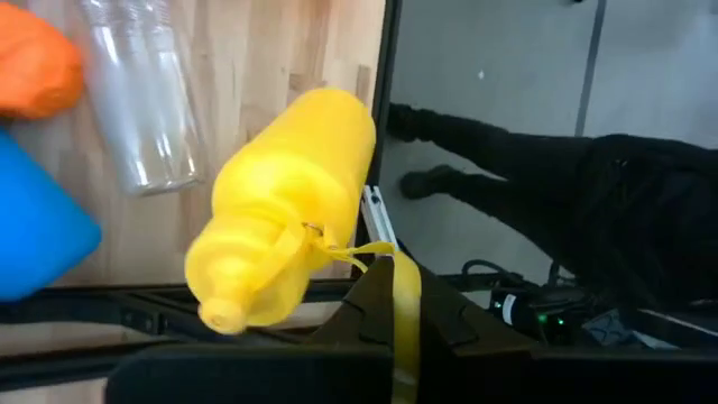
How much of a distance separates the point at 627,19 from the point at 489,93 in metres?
1.094

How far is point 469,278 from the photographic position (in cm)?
47.6

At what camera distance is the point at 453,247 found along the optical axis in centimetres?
166.3

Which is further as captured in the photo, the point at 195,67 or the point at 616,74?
the point at 616,74

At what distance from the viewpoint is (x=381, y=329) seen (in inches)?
2.56

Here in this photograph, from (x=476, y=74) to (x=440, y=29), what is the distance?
270 mm

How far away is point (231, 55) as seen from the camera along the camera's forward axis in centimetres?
33.1

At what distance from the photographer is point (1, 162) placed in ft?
0.742

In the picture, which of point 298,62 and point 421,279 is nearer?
point 421,279

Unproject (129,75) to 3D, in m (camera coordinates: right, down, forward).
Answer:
(-0.193, -0.107, 0.298)

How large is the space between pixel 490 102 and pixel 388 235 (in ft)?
5.039

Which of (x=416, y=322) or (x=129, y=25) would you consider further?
(x=129, y=25)

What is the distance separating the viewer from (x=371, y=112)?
0.407 m

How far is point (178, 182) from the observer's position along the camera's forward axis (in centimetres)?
32.7

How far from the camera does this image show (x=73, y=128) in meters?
0.287

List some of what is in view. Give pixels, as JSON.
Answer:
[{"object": "yellow bottle", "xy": [285, 208]}]

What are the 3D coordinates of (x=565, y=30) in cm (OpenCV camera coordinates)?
(105.9, -90.6, 186.9)

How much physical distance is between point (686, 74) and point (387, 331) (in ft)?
10.840
